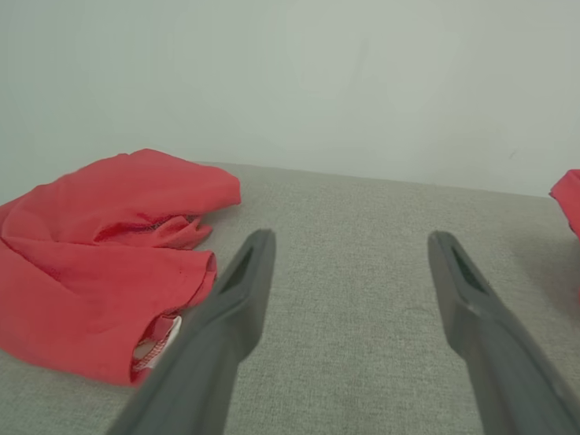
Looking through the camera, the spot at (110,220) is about 30 cm away.
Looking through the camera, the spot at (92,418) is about 21 cm away.
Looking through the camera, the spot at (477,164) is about 60 cm away.
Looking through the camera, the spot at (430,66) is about 54 cm away.
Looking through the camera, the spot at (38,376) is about 23 cm away.
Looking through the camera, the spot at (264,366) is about 23 cm away.
